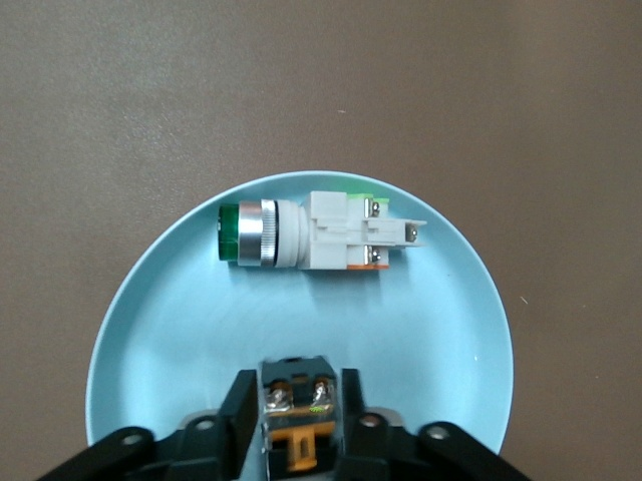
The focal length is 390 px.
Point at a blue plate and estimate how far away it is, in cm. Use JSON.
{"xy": [193, 318], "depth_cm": 17.1}
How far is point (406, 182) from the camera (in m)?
0.198
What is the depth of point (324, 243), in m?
0.150
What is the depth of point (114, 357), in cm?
15.6
